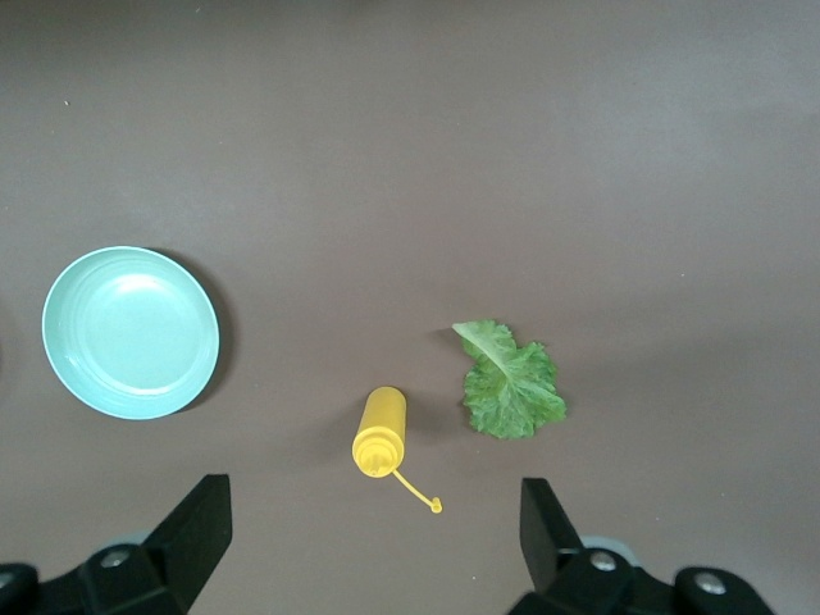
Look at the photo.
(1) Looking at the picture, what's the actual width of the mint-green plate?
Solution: 199 millimetres
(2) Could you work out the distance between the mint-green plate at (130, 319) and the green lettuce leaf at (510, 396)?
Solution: 449 millimetres
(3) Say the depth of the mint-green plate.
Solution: 570 millimetres
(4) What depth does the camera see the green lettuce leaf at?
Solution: 571 millimetres
